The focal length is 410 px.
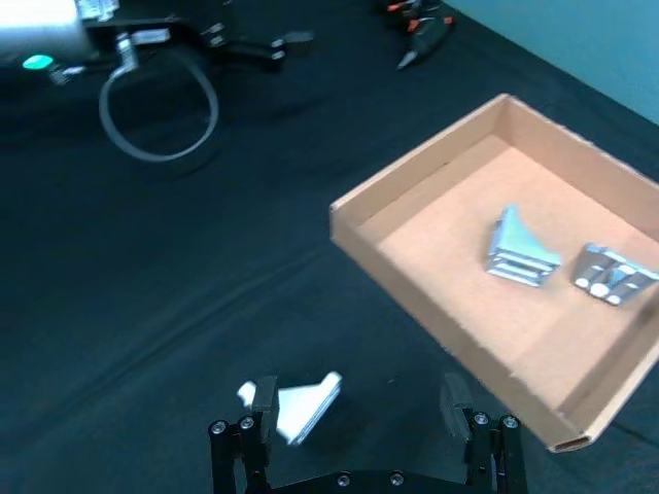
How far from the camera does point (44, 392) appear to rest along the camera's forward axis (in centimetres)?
24.6

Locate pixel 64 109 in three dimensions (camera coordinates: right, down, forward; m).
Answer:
(-0.252, -0.132, 0.382)

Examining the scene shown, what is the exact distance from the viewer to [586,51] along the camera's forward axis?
0.440 m

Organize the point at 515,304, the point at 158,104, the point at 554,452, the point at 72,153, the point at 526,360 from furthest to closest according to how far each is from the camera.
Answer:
the point at 158,104 > the point at 72,153 > the point at 515,304 > the point at 526,360 > the point at 554,452

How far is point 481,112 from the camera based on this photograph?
33.6 centimetres

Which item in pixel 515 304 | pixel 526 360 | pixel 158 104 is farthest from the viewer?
pixel 158 104

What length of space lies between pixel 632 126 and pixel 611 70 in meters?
0.081

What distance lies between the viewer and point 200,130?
1.223ft

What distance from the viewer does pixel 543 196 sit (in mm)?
337

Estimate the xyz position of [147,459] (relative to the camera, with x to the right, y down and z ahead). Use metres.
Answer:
(-0.103, 0.120, 0.228)

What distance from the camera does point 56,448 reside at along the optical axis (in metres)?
0.230

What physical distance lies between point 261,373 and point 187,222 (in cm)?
13.4

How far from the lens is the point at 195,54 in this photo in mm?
294

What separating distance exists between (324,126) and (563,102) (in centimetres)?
24.7

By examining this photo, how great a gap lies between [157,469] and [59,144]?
0.292 m

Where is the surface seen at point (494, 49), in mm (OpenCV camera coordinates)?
(189, -226, 458)

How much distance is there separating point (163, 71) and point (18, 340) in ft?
0.952

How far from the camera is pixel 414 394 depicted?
250 mm

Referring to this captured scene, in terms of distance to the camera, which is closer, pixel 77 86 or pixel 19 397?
pixel 19 397

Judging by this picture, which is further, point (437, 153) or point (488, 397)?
point (437, 153)

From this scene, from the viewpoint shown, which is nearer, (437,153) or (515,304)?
(515,304)

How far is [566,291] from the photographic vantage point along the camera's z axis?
0.943 feet

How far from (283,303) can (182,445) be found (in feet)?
0.343
